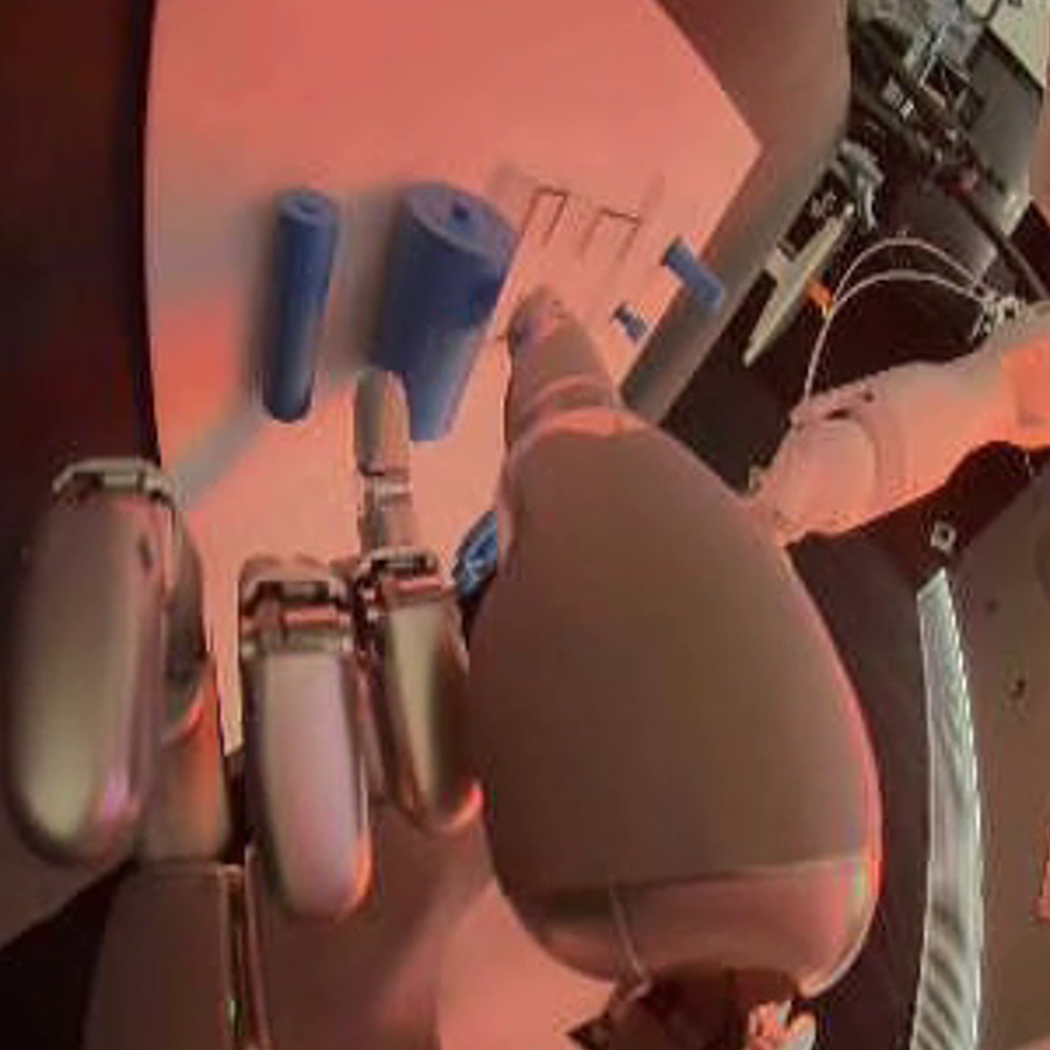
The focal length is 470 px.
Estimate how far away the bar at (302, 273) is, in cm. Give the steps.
Real size ~ 5.1 cm
Opposite edges: (288, 422), (311, 189)
Size in the image = sqrt((311 - 288)**2 + (422 - 189)**2) = 234 px
Distance from the camera = focal length * real size / size in the image = 470 * 5.1 / 234 = 10.2 cm
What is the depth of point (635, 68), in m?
0.14
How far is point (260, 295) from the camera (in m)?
0.11
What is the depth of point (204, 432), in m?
0.12
